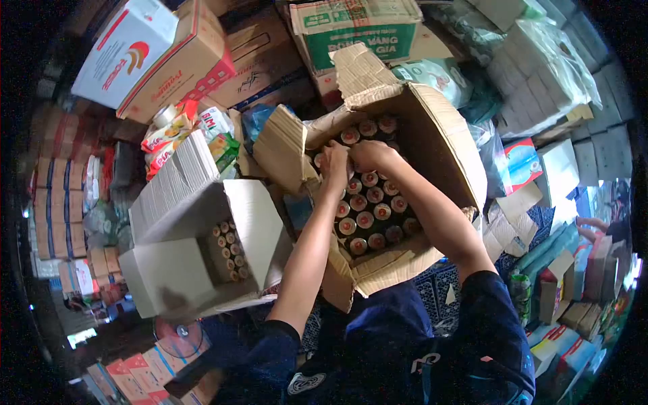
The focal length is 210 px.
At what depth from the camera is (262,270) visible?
40.0 cm

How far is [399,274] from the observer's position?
0.400 metres

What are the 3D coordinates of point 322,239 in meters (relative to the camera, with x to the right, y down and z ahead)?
(-0.012, 0.061, 0.363)

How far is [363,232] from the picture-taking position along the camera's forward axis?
1.856 ft

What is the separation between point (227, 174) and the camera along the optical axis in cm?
72.9

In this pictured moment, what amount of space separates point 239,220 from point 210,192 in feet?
1.648

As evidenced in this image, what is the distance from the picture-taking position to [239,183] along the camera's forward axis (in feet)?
1.388

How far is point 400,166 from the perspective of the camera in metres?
0.338

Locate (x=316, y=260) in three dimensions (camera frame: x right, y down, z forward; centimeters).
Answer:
(-2.2, 9.7, 35.2)

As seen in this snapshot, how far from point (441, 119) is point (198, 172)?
546 mm

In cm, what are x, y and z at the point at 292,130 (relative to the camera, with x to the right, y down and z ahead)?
(-7.2, -14.8, 38.8)

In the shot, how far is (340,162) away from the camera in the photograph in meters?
0.411

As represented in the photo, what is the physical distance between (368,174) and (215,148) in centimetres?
55.1

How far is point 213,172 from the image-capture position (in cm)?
40.9

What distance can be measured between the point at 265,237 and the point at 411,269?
0.322 m

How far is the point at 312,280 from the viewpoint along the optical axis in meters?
0.342
